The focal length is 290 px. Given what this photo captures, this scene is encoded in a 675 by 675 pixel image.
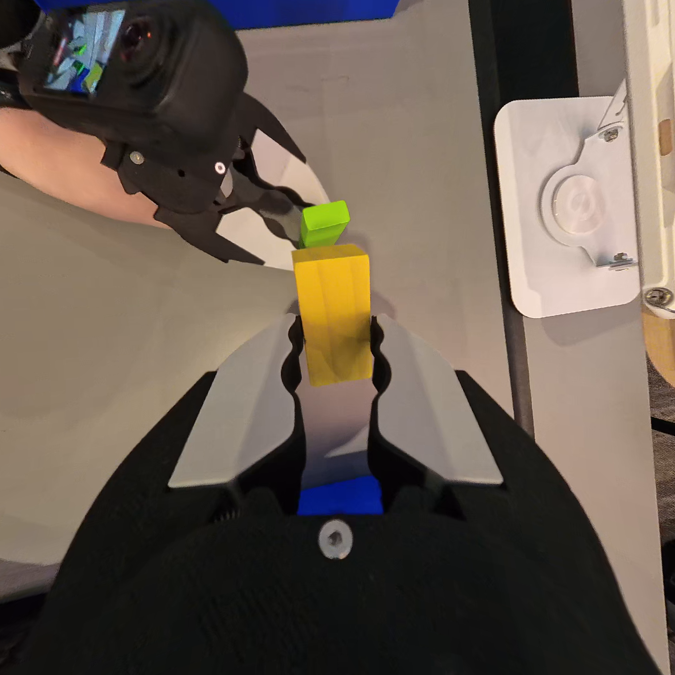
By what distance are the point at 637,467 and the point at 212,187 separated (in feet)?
1.738

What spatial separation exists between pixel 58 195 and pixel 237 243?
12.2cm

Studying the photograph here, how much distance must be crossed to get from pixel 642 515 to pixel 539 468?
47.4 cm

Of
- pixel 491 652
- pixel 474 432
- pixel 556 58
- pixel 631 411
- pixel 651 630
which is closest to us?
pixel 491 652

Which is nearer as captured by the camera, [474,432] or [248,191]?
[474,432]

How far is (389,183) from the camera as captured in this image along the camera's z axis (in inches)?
11.35

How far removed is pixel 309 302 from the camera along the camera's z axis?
12.3cm

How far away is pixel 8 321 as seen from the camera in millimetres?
249

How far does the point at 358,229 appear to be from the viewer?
0.942 ft

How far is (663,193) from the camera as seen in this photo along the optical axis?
171mm

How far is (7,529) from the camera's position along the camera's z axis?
0.258 meters

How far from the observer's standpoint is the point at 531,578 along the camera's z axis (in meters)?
0.046

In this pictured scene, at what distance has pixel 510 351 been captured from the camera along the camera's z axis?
0.319 meters

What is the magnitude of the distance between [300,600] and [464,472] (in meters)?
0.041

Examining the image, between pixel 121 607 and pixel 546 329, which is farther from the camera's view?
pixel 546 329

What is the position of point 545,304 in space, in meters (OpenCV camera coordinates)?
(0.226, -0.038, 0.317)

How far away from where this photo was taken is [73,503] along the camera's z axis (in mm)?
265

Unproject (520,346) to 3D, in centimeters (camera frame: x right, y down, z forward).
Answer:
(20.1, 0.9, 32.0)

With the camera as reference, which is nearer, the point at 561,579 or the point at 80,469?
the point at 561,579

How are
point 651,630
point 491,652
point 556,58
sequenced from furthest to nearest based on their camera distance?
point 651,630 > point 556,58 > point 491,652

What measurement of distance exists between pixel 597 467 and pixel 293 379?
422 millimetres

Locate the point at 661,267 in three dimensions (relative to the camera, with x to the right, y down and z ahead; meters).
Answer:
(0.191, -0.042, 0.171)

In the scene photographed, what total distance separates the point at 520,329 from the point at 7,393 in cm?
48.8
